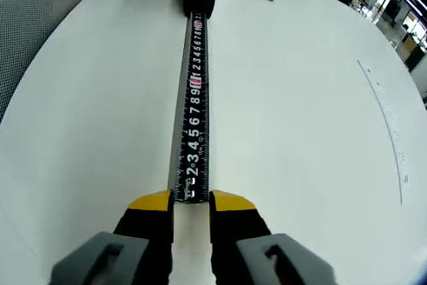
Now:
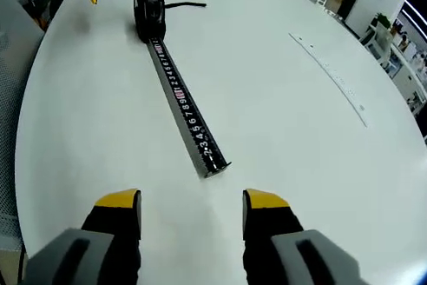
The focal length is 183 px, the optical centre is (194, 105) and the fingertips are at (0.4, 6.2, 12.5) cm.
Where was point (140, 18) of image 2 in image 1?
out of view
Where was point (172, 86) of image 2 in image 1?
[191, 70]
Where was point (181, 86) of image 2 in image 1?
[203, 73]
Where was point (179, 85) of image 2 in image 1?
[200, 71]
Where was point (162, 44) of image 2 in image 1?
[204, 22]
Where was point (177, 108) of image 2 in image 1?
[183, 93]
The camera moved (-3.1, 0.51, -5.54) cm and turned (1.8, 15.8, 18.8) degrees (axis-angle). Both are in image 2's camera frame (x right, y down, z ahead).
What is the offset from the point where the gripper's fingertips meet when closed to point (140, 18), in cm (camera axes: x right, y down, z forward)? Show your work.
Same point in image 1: out of view, so can't triangulate
Depth by eye: about 26.1 cm
Right of the camera: about -8.7 cm
Down from the camera: about -13.8 cm
From the fingertips = (right, down, depth) - fingertips = (-8.7, -13.8, 26.1) - (0.4, 6.2, 12.5) = (-9.1, -20.0, 13.6) cm
Would closing now pinch that exact spot? no
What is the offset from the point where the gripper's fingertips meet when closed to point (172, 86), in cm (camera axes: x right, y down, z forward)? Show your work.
Same point in image 1: (191, 70)
Lens distortion: small
With the camera's turn undone = (191, 70) rotated by (-1.8, -15.8, -18.8) degrees = (129, 86)
Disparity in x = 129 - 172 = -43 px
Pixels from centre = 129 - 194 = -65 px
Depth = (focal length * move right - pixels from centre * move ahead) / disparity = (183 * (-3.1) - (-65) * (-5.54)) / (-43) = (-567.3 - 360.1) / (-43) = -927.4 / (-43) = 21.6 cm
Right of the camera = (x - centre x) * depth / focal length = (172 - 194) * 21.6 / 183 = -2.6 cm
Down from the camera = (y - centre y) * depth / focal length = (86 - 105) * 21.6 / 183 = -2.2 cm
From the fingertips = (right, down, depth) - fingertips = (-2.6, -2.2, 21.6) - (0.4, 6.2, 12.5) = (-3.0, -8.4, 9.1) cm
Would closing now pinch that exact spot? no
